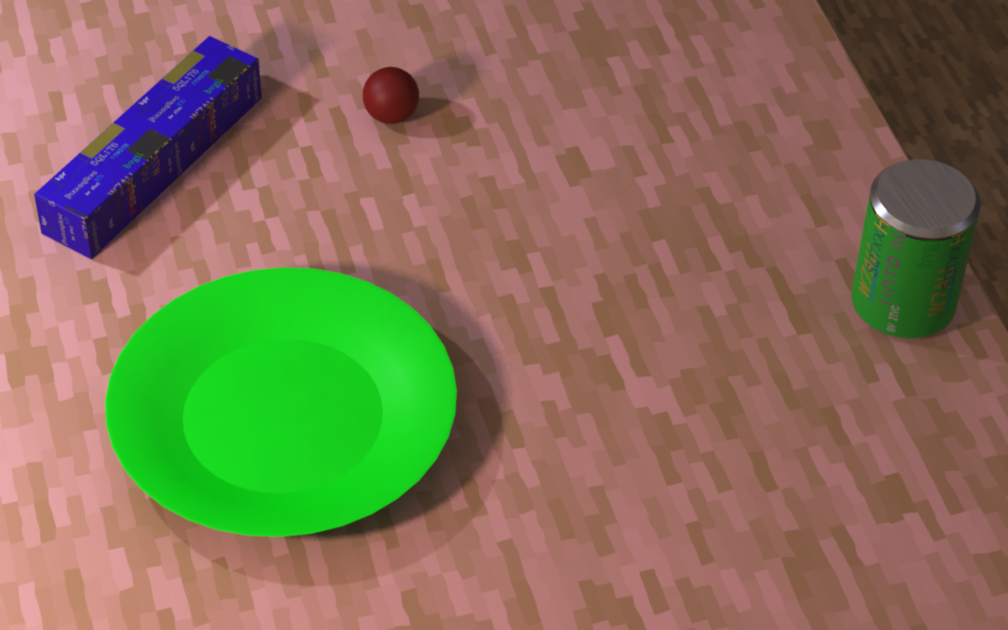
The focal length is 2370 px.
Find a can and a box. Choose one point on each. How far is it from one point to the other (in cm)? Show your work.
Can: at (914, 248), depth ≈ 158.1 cm
Box: at (148, 147), depth ≈ 170.7 cm
Gap across the image ≈ 53.5 cm
Depth gap = 170.7 - 158.1 = 12.6 cm
Distance = √(gap across the image² + depth gap²) = √(53.5² + 12.6²) = 55.0 cm
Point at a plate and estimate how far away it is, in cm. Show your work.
Position in the image: (280, 402)
Edges: (105, 419), (455, 384)
Span in the image = √((455 - 105)² + (419 - 384)²) = 352 px
Real span ≈ 23.3 cm
Distance = focal length × real span / span in the image = 2370 × 23.3 / 352 = 156.9 cm
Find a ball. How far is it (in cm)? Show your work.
Position in the image: (390, 95)
Edges: (390, 67), (390, 124)
Span in the image = 124 - 67 = 57 px
Real span ≈ 4.2 cm
Distance = focal length × real span / span in the image = 2370 × 4.2 / 57 = 174.6 cm
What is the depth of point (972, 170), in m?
3.01
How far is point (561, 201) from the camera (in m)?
1.74
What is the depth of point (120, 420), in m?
1.56
